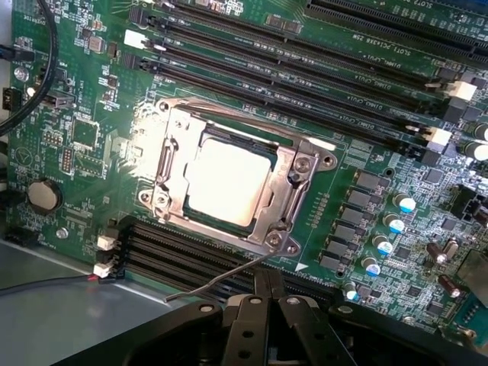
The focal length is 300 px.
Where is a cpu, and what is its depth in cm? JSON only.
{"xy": [229, 184], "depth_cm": 16.4}
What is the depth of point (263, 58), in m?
0.147
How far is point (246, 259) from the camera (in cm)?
18.3
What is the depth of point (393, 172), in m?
0.156
